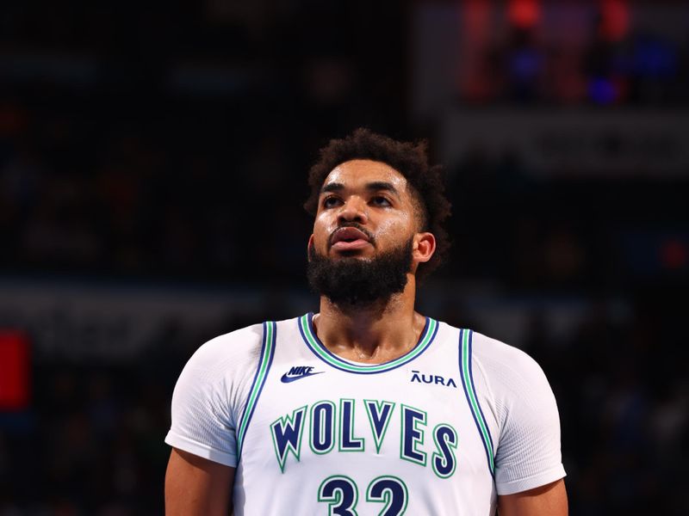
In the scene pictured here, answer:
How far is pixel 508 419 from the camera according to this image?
6906mm

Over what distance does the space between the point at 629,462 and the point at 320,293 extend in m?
12.2

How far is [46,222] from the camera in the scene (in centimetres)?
2355

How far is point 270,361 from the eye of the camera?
7.06 meters

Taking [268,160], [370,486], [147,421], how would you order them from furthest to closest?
[268,160]
[147,421]
[370,486]

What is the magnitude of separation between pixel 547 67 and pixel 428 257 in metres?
23.3

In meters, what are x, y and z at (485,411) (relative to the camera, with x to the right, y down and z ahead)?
(0.44, 0.48, 6.87)

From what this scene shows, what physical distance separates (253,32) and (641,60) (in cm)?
590

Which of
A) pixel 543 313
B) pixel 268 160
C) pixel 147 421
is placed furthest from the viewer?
pixel 268 160

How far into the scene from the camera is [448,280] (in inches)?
922

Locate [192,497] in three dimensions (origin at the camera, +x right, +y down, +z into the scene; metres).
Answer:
(-0.47, 0.74, 6.80)

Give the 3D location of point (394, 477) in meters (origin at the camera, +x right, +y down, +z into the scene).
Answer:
(0.15, 0.66, 6.58)

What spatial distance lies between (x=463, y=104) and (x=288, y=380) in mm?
22462

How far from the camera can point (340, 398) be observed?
680 centimetres

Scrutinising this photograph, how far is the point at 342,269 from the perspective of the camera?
7.07m

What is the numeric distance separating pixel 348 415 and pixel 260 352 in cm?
53

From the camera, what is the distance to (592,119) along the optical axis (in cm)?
2903

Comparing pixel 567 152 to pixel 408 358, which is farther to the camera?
pixel 567 152

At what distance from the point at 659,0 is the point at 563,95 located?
7.16 feet

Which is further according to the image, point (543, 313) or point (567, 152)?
point (567, 152)

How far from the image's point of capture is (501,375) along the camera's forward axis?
7020mm

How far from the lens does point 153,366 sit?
69.0 feet

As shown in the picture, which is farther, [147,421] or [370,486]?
[147,421]
